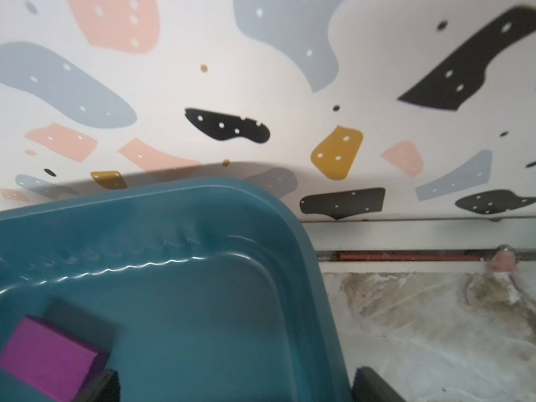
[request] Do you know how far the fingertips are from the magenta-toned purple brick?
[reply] 12.9 centimeters
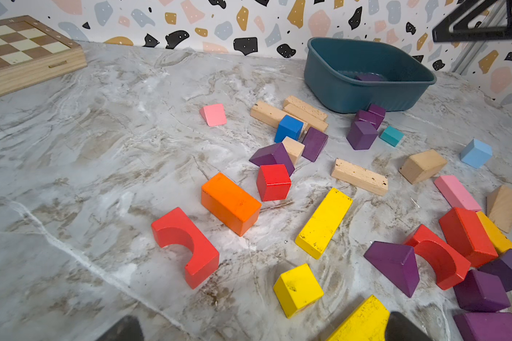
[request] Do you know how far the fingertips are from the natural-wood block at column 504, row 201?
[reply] 42.4 centimeters
